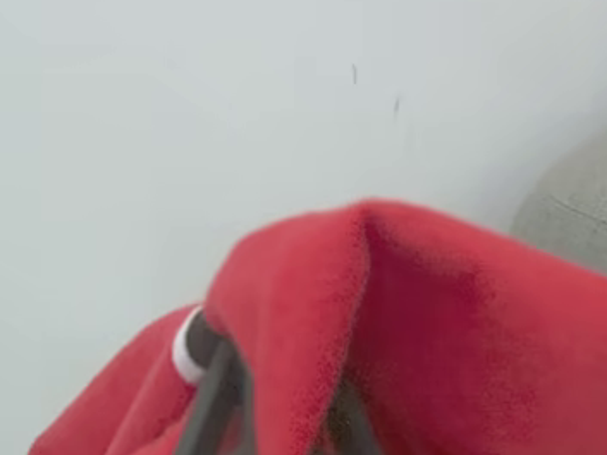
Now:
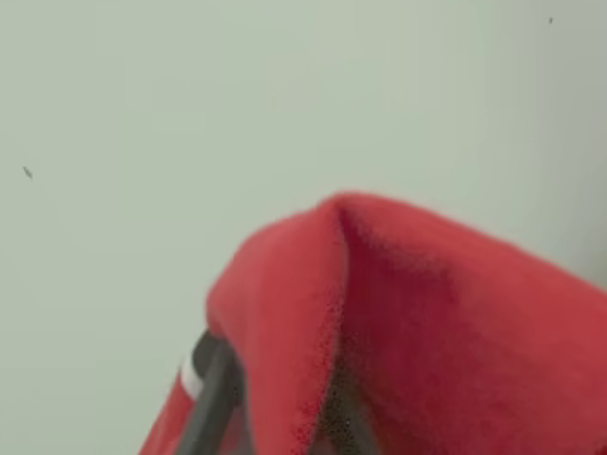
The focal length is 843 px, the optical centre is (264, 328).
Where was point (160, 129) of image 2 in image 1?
out of view
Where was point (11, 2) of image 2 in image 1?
out of view
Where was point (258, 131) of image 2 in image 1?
out of view
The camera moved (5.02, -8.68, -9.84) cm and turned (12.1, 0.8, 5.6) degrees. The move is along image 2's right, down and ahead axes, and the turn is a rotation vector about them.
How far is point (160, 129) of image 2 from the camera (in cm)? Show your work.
In image 1: out of view, so can't triangulate
Depth by eye ≈ 63.1 cm
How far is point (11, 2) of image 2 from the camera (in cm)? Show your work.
In image 1: out of view, so can't triangulate
Depth by eye ≈ 55.2 cm
